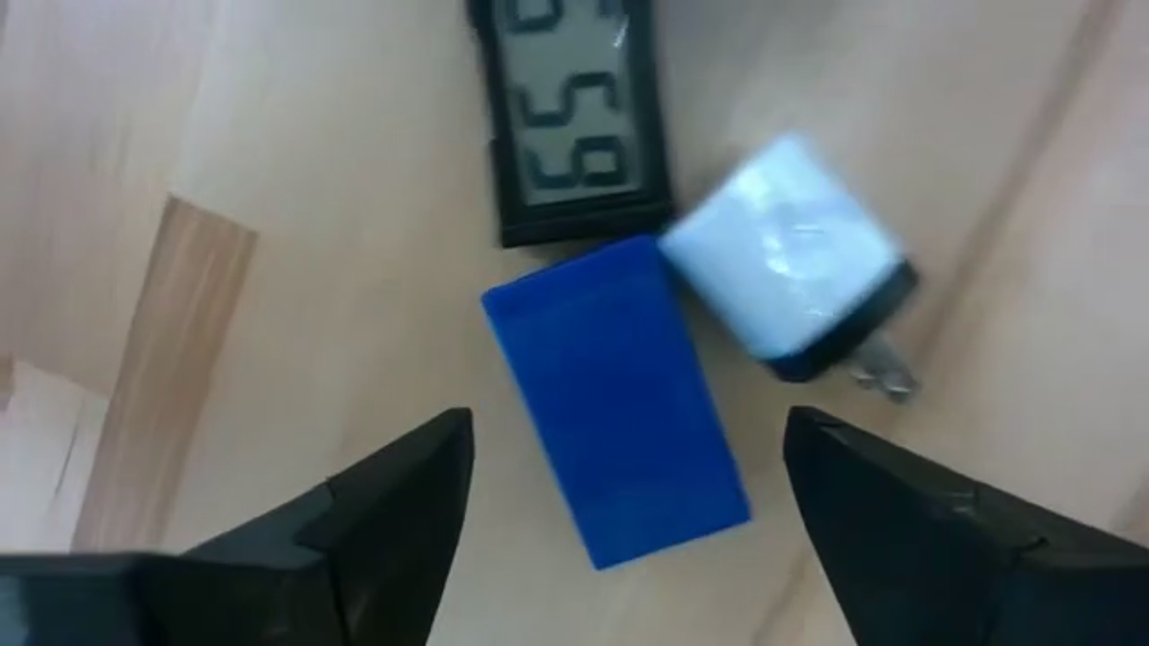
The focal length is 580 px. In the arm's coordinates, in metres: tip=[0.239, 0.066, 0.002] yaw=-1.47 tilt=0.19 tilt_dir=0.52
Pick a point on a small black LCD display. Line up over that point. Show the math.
Small black LCD display: at (578, 122)
Where the gripper would land: (633, 426)
Offset right in the picture: about -0.010 m
Offset up in the picture: about 0.057 m
Picture right, in the arm's axes = (cos(yaw), sin(yaw)) = (cos(-1.47), sin(-1.47)) = (0.101, -0.995)
Picture up, in the arm's axes = (-sin(yaw), cos(yaw)) = (0.995, 0.101)
Move = offset right * picture right + offset up * picture up = -0.010 * (0.101, -0.995) + 0.057 * (0.995, 0.101) = (0.056, 0.016) m
Goal = tip + move = (0.239, 0.066) + (0.056, 0.016) = (0.295, 0.082) m
Distance to move = sqrt(0.056^2 + 0.016^2) = 0.058 m
Lined up to begin with (within 0.02 m)? 0.058 >= 0.02, so no
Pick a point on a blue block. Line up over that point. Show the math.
Blue block: at (620, 399)
Where the gripper would land: (633, 426)
Offset right in the picture: about -0.002 m
Offset up in the picture: about 0.005 m
Picture right, in the arm's axes = (cos(yaw), sin(yaw)) = (cos(-1.47), sin(-1.47)) = (0.101, -0.995)
Picture up, in the arm's axes = (-sin(yaw), cos(yaw)) = (0.995, 0.101)
Move = offset right * picture right + offset up * picture up = -0.002 * (0.101, -0.995) + 0.005 * (0.995, 0.101) = (0.005, 0.002) m
Goal = tip + move = (0.239, 0.066) + (0.005, 0.002) = (0.244, 0.068) m
Distance to move = sqrt(0.005^2 + 0.002^2) = 0.005 m
Lined up to begin with (within 0.02 m)? 0.005 < 0.02, so yes
